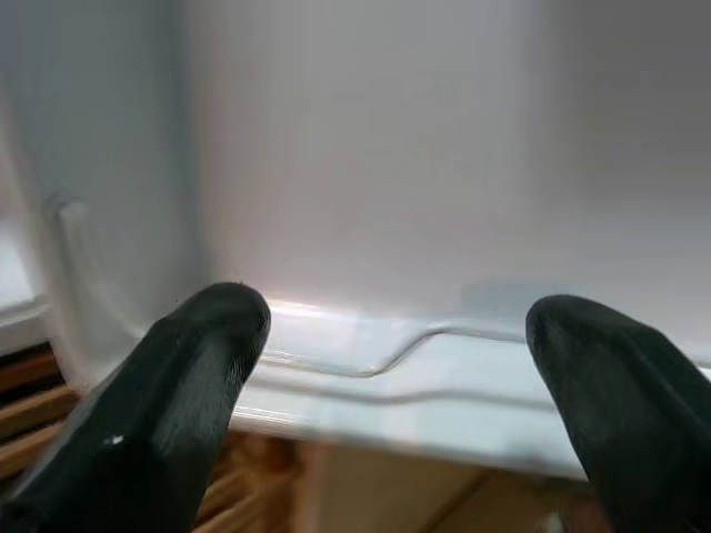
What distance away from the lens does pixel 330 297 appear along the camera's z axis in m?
0.197

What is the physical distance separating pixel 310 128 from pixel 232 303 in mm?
106

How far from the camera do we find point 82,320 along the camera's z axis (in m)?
0.150

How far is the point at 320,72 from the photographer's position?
0.537 feet

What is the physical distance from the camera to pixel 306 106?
170 mm

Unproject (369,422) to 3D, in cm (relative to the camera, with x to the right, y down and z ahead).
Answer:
(0.4, 5.6, 16.2)

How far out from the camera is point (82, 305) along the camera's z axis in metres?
0.148

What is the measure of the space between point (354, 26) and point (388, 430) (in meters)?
0.141

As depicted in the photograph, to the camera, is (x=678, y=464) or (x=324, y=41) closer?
(x=678, y=464)

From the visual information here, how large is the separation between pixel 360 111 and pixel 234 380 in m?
0.117

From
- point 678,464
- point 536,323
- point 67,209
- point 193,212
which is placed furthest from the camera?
point 193,212

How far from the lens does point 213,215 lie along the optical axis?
0.190 meters

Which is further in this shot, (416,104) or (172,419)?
(416,104)

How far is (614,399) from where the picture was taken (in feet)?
0.237

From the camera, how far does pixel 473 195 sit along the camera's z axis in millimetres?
180

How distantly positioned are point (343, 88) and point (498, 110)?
57 millimetres

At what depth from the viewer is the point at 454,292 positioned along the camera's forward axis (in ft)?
0.642

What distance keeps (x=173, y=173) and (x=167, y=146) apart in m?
0.011

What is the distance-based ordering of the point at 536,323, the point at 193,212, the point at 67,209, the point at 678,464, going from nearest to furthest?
the point at 678,464
the point at 536,323
the point at 67,209
the point at 193,212

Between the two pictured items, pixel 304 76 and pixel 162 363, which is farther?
pixel 304 76

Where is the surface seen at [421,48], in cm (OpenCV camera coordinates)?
(2.2, -7.6, 15.7)

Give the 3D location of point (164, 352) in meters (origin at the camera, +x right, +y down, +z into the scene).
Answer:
(-0.029, 0.013, 0.068)

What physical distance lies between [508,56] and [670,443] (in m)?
0.136
